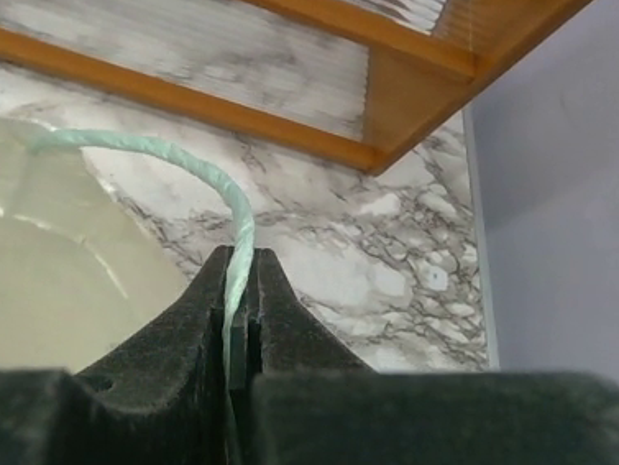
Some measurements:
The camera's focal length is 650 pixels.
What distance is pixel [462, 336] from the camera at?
52.4 cm.
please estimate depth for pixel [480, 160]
63.8 cm.
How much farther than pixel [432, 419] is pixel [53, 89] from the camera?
41.6 cm.
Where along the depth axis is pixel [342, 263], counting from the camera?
50.1 cm.
